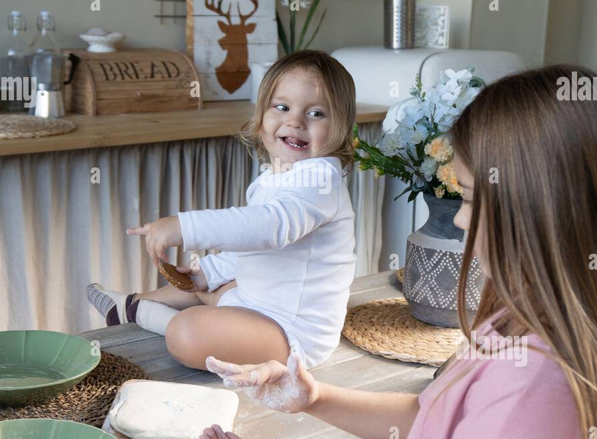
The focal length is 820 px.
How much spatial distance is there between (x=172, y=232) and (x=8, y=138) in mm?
991

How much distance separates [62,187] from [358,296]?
1030mm

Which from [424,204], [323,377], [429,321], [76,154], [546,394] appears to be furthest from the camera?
[424,204]

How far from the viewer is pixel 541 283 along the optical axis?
0.76 metres

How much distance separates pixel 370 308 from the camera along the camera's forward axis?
1.58 m

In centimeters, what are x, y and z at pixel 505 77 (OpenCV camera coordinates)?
(21, -14, 84)

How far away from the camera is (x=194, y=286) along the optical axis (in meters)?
1.56

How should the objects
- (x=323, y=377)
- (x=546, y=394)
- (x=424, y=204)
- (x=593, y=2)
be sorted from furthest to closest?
(x=593, y=2)
(x=424, y=204)
(x=323, y=377)
(x=546, y=394)

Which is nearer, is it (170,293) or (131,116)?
(170,293)

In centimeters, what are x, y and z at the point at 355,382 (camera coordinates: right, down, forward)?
(9, 25, 125)

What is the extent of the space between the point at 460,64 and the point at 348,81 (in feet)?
5.06

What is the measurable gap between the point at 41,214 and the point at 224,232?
117 cm

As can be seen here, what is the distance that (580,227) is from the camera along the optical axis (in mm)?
759

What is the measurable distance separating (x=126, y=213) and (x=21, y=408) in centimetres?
145

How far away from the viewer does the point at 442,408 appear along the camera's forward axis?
82cm

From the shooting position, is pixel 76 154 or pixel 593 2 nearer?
pixel 76 154

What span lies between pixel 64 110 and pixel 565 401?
2075mm

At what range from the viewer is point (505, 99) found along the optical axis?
79 cm

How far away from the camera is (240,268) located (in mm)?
1448

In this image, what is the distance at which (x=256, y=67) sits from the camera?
2980 millimetres

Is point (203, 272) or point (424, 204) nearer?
point (203, 272)

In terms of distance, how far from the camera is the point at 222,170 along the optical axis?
2673 mm

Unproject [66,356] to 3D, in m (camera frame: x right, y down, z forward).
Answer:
(-0.32, 0.19, 1.16)
